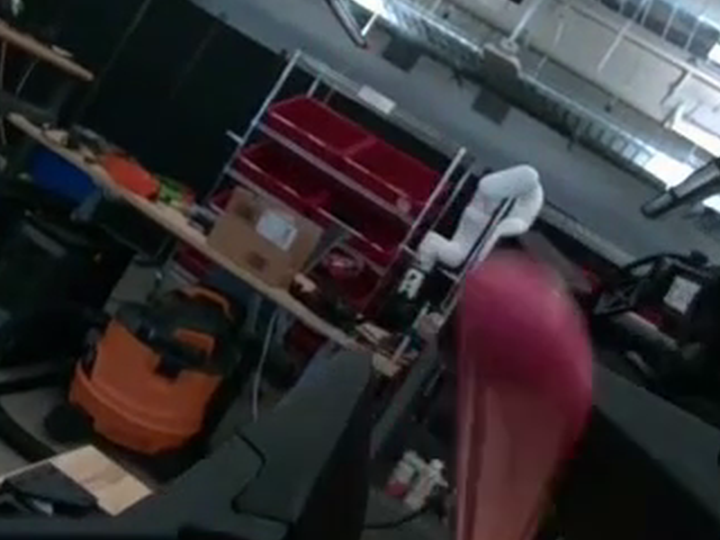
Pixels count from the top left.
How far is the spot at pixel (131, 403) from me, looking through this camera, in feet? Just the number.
8

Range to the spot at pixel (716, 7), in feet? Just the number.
11

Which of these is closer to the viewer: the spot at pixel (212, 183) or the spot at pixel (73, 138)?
spot at pixel (73, 138)

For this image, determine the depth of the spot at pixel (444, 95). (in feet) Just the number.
16

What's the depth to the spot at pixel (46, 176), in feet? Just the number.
11

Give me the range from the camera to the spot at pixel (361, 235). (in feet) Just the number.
12

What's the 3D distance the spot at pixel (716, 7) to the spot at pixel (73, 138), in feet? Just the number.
10

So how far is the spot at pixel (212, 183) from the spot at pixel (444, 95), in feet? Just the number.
5

